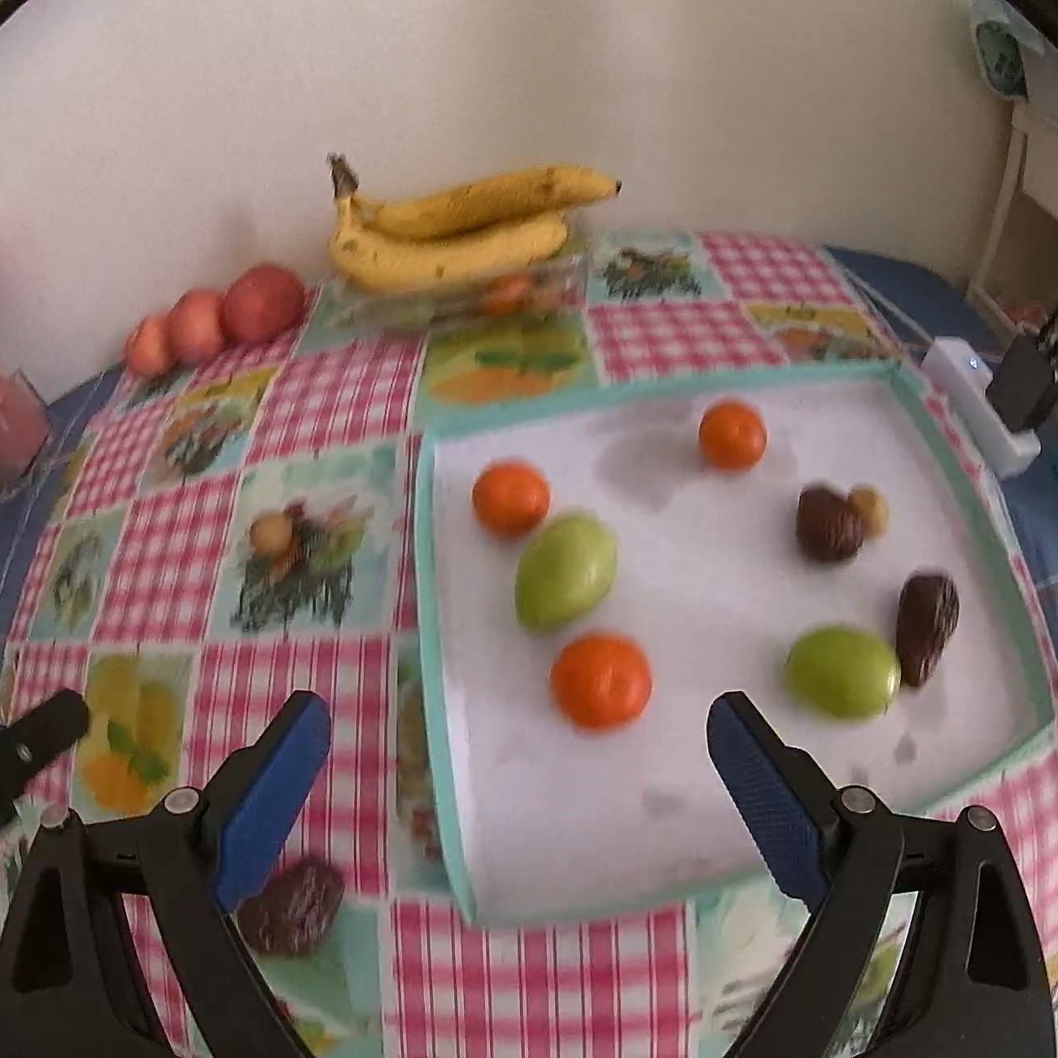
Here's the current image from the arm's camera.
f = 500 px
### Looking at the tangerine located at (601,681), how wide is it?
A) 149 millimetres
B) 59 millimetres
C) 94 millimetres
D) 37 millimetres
D

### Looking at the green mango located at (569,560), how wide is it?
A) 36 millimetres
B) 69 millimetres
A

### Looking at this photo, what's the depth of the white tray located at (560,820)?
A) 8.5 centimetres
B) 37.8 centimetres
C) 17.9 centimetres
C

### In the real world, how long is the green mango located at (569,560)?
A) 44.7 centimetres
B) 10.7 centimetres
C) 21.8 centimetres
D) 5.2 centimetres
D

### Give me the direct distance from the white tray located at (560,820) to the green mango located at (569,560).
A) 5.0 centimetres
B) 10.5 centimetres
B

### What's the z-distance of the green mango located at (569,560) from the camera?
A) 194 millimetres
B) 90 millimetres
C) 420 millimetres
A

